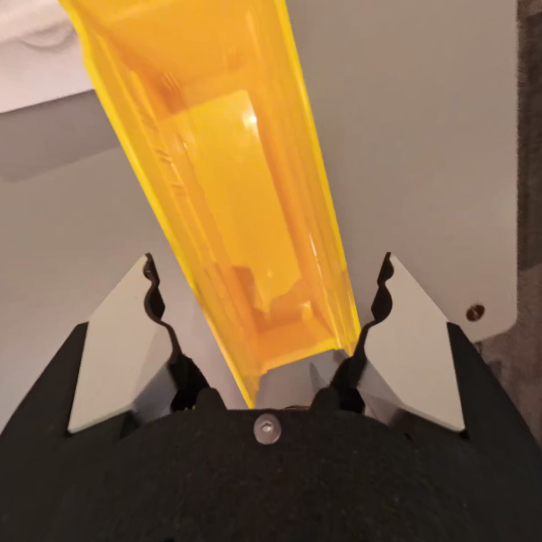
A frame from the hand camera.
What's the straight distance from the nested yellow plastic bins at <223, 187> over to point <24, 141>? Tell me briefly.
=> About 251 mm apart.
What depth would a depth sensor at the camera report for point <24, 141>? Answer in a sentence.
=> Its depth is about 270 mm.
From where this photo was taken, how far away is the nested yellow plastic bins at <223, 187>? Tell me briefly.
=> 244 mm from the camera.
